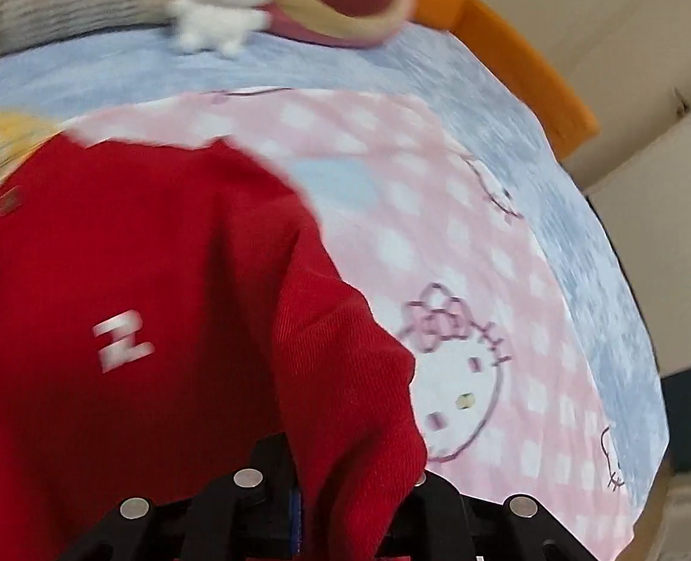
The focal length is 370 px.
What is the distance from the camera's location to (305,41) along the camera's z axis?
19.42 inches

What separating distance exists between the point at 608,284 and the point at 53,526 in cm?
76.3

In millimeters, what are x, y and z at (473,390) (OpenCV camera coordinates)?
(120, 99, 318)

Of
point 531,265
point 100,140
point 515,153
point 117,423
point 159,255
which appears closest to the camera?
point 117,423

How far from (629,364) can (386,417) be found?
0.641m

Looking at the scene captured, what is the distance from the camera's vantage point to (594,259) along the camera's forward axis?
1.777 feet

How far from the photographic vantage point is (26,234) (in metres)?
0.174

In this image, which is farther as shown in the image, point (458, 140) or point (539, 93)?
point (539, 93)

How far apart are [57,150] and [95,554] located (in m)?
0.277

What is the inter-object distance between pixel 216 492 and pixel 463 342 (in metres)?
0.303

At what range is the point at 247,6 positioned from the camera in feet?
1.225

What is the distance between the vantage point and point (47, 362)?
15.5 centimetres

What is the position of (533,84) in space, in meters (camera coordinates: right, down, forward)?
(0.438, -0.462, 0.688)

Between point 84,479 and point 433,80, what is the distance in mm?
734

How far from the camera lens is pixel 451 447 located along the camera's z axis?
28.4 cm

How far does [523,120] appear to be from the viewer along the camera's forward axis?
0.667 metres

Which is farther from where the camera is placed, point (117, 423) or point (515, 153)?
point (515, 153)

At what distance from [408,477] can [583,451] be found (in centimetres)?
44.5

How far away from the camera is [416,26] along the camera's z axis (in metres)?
0.715

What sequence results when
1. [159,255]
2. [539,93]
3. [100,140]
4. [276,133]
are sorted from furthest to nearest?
[539,93], [276,133], [100,140], [159,255]

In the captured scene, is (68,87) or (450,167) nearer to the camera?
(68,87)

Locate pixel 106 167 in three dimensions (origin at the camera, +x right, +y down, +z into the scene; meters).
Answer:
(-0.167, -0.086, 0.215)

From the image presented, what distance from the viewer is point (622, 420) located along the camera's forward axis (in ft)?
1.404
